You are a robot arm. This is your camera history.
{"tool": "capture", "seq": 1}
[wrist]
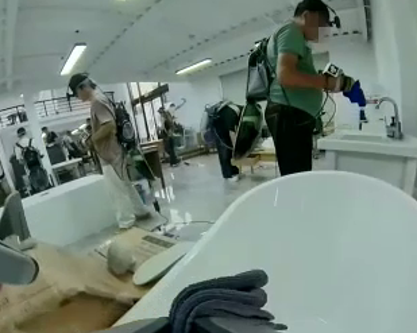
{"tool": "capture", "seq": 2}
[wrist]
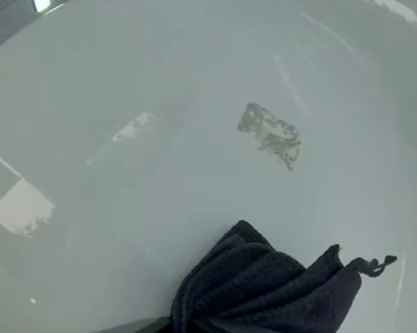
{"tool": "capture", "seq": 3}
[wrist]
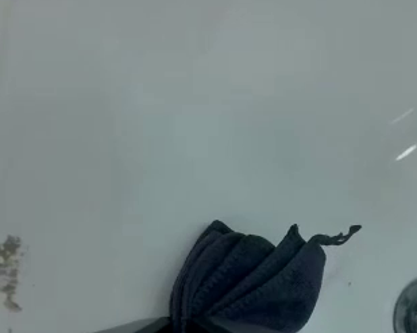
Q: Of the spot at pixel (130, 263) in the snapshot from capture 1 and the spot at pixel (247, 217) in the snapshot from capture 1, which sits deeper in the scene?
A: The spot at pixel (247, 217) in the snapshot from capture 1, I'd say.
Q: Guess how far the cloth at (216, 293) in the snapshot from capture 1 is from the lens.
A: The depth is 0.100 meters.
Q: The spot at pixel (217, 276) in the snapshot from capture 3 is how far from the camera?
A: 0.102 meters, roughly.
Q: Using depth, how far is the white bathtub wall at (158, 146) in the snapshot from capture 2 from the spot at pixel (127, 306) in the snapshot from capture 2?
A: Roughly 0.105 meters in a straight line.
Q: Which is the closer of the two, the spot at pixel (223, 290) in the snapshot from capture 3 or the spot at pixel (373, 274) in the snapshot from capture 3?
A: Pretty sure it's the spot at pixel (223, 290) in the snapshot from capture 3.
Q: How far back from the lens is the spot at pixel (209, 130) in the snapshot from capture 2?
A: 0.159 meters or so.
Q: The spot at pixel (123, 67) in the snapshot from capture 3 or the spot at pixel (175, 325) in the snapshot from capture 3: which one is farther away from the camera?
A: The spot at pixel (123, 67) in the snapshot from capture 3 is the more distant one.
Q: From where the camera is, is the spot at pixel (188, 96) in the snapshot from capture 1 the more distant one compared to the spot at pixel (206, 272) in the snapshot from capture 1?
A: Yep
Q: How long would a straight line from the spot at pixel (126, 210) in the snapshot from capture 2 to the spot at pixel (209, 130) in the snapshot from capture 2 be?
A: 0.086 meters
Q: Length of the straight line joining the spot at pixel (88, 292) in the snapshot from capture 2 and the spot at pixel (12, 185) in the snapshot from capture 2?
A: The distance is about 0.081 meters.
